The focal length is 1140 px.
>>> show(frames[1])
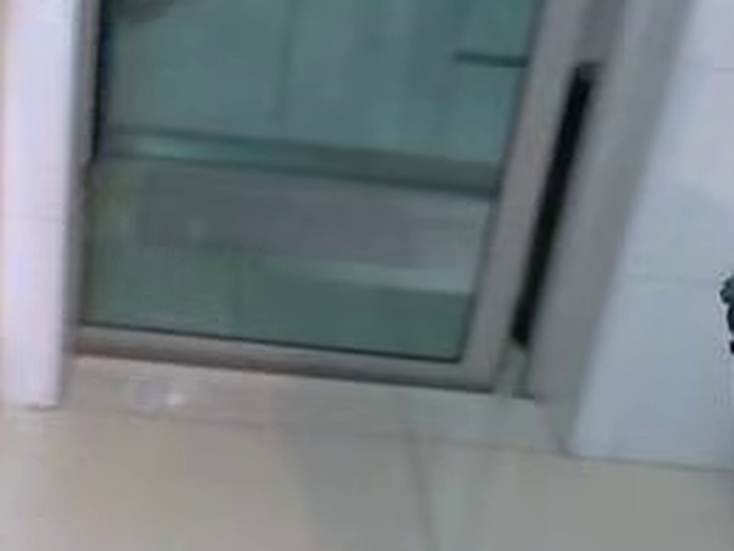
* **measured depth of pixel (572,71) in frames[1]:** 1.4 metres.
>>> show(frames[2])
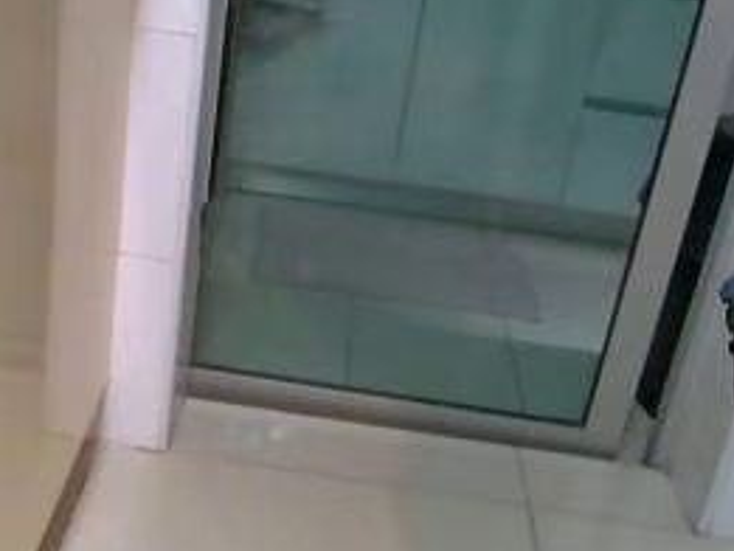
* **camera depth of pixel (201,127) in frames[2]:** 1.2 metres.
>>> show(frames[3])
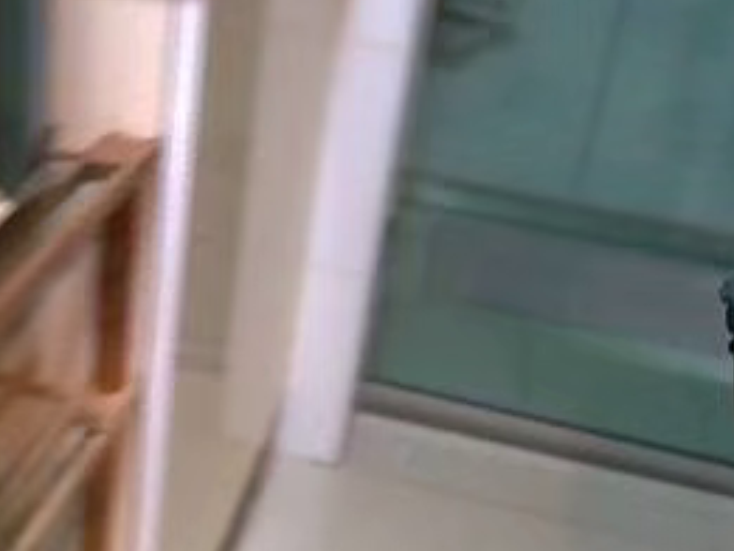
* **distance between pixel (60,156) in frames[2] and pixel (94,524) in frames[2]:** 0.5 metres.
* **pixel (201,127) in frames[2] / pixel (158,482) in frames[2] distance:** 0.4 metres.
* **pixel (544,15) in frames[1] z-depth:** 1.3 metres.
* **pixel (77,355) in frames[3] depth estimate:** 0.8 metres.
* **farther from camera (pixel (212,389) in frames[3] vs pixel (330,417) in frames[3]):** Pixel (330,417) in frames[3].
